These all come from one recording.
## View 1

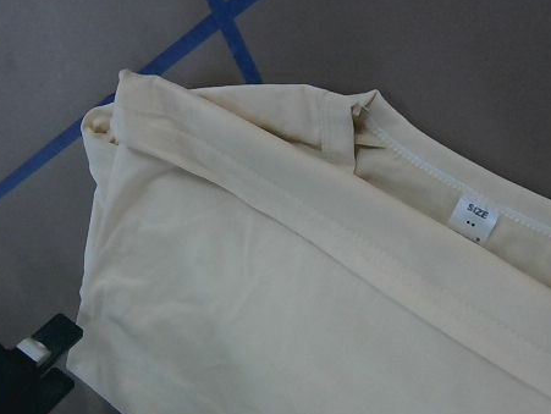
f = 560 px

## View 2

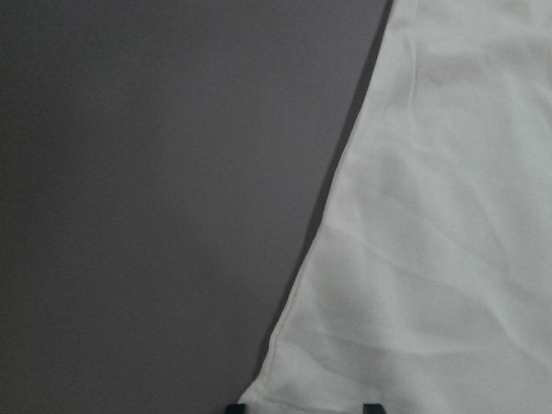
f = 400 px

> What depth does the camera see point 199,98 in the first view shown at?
The depth of point 199,98 in the first view shown is 32.7 cm.
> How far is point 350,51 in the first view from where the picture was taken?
In camera coordinates, point 350,51 in the first view has a depth of 28.5 cm.
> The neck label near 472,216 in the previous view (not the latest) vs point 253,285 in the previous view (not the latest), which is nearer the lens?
In the comparison between the neck label near 472,216 in the previous view (not the latest) and point 253,285 in the previous view (not the latest), the closer to the camera is the neck label near 472,216 in the previous view (not the latest).
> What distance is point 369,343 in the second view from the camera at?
The distance between the lens and point 369,343 in the second view is 15.9 cm.
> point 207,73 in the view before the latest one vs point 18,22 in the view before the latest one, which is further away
As for point 207,73 in the view before the latest one and point 18,22 in the view before the latest one, the farther away is point 18,22 in the view before the latest one.
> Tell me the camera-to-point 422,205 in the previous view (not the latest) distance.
Point 422,205 in the previous view (not the latest) lies at roughly 28.0 cm from the camera.
